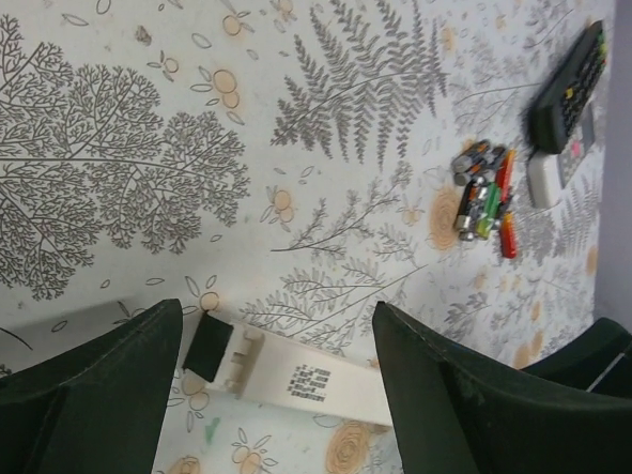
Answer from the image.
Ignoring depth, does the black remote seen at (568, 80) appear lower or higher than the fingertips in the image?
higher

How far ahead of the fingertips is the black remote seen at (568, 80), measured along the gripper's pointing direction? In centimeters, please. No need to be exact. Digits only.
27

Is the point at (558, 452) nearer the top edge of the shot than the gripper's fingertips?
no

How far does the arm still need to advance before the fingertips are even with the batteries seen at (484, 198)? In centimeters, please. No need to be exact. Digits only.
16

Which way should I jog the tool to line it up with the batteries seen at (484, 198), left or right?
right

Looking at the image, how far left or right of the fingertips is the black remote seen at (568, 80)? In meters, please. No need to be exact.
0.25 to the right

